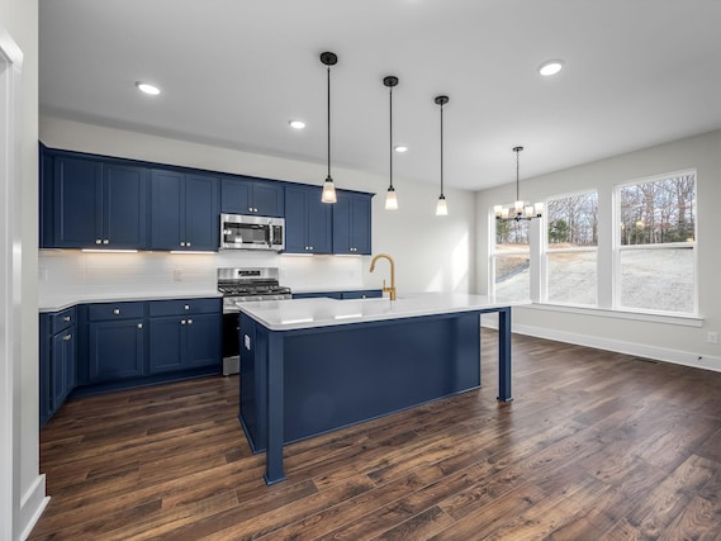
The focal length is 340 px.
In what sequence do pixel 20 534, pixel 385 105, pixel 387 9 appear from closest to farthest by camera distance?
1. pixel 20 534
2. pixel 387 9
3. pixel 385 105

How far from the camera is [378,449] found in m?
2.29

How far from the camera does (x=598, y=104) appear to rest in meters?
3.17

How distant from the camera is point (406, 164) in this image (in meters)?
5.20

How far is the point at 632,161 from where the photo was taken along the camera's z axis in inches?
176

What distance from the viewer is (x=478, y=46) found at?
7.86 ft

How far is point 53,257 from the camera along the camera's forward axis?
373 cm

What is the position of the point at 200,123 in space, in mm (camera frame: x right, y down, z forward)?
(-1712, -1587, 3810)

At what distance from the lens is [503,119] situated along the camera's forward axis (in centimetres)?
357

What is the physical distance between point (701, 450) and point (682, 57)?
9.24 feet

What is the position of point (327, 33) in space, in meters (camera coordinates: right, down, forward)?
(-0.21, -1.59, 2.32)

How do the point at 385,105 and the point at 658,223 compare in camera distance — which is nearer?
the point at 385,105

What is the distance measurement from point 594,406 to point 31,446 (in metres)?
3.86

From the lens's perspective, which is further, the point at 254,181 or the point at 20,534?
the point at 254,181

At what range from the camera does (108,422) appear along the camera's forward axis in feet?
9.25

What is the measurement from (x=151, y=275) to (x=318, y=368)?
2.83m

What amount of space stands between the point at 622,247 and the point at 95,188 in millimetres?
6498

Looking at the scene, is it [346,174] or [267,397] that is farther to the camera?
[346,174]

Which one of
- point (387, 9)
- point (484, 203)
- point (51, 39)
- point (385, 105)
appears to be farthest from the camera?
point (484, 203)

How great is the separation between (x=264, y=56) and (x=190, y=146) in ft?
7.47

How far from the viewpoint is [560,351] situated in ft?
15.5

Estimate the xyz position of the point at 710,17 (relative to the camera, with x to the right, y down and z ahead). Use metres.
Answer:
(2.21, -1.60, 2.05)

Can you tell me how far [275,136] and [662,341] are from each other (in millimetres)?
5491
